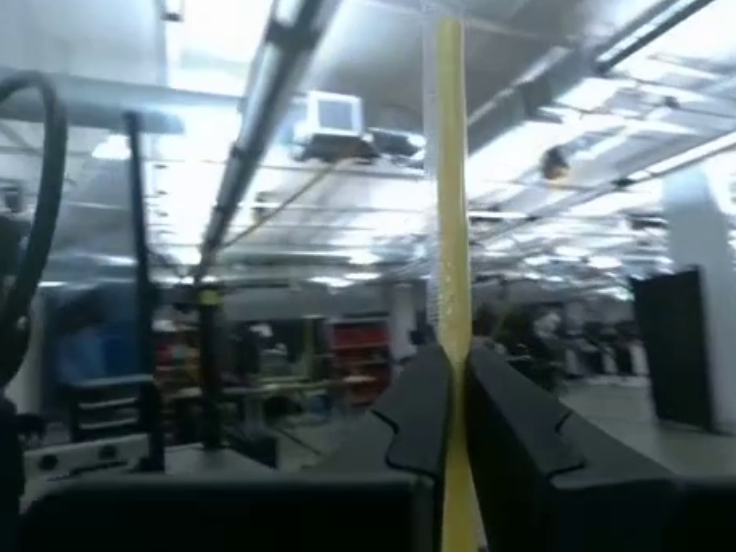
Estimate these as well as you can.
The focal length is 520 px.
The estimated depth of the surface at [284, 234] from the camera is 5.04 meters.
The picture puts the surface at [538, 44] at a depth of 3.31 meters.
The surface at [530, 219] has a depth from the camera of 5.23 meters.
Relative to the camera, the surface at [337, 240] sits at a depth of 5.08 meters.
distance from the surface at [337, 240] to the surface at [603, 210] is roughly 2.72 meters
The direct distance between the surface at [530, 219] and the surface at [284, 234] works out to 2.44 meters.
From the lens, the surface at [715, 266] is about 4.23 meters away.
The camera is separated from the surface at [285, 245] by 5.03 meters.
